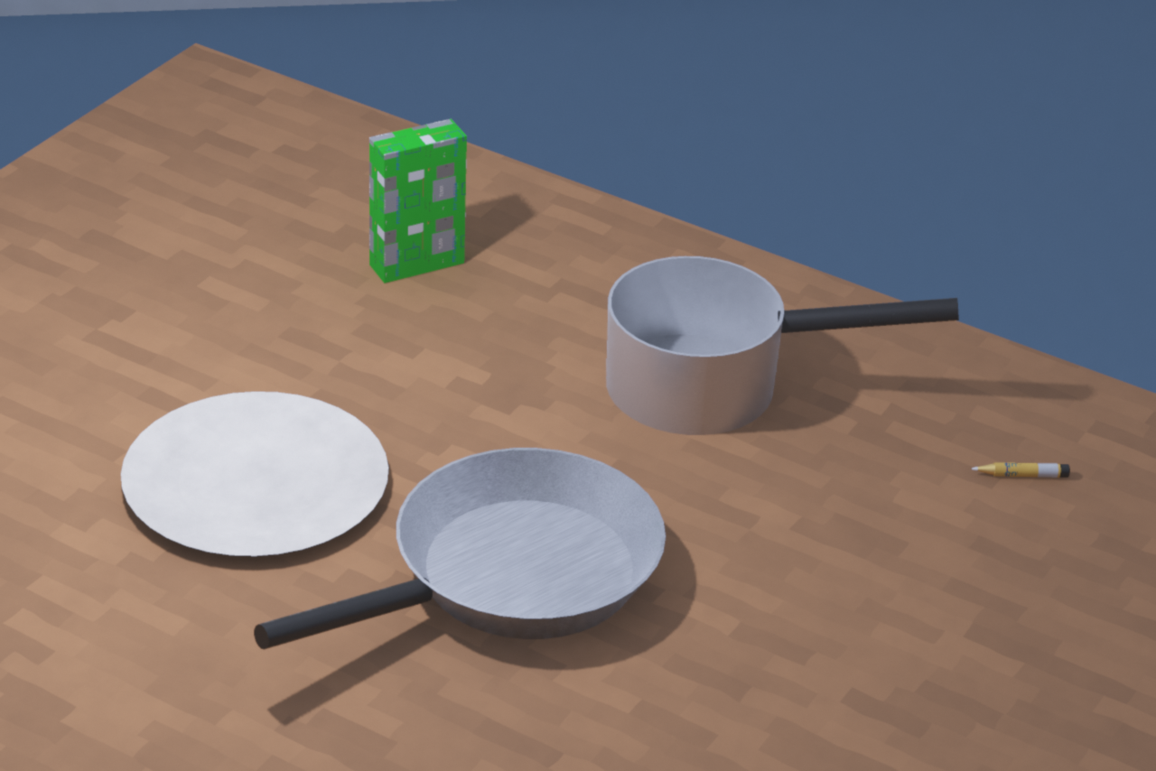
the plate at [255, 473] depth (from camera) (meters): 2.6
depth at the pot at [711, 324] (meters): 2.8
the box at [417, 200] to the pot at [711, 324] dist (meters): 0.3
viewer distance to the box at [417, 200] (meters): 2.9
the marker at [1026, 469] z distance from camera (meters): 2.7
